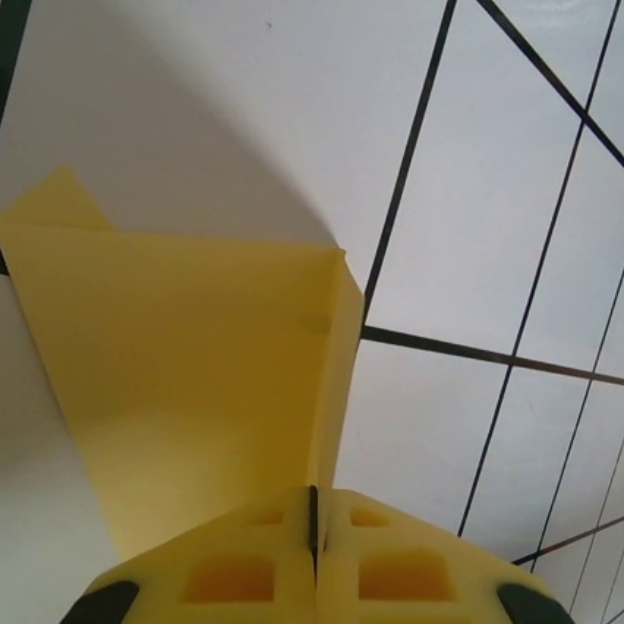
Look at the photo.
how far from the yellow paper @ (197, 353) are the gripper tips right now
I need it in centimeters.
About 4.4 cm

